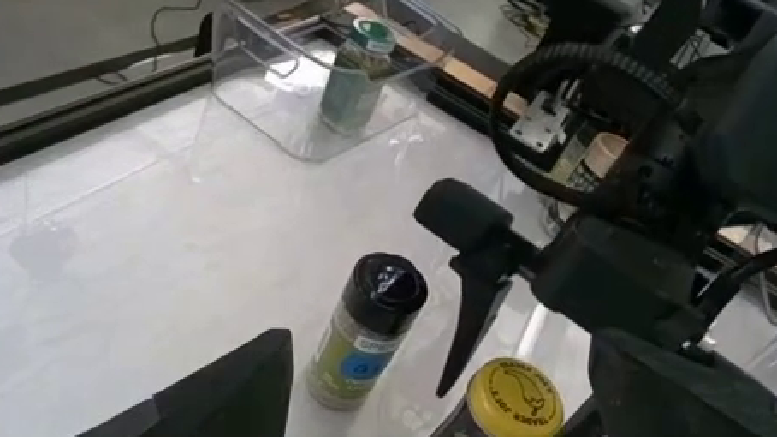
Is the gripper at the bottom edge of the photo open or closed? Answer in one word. Open
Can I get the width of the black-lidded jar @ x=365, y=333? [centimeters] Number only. 4.1
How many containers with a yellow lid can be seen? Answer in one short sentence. There is one container with a yellow lid.
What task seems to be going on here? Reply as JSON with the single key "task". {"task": "picking up spice bottles and putting them in a clear plastic bin"}
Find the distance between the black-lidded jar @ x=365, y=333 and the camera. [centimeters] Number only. 30.8
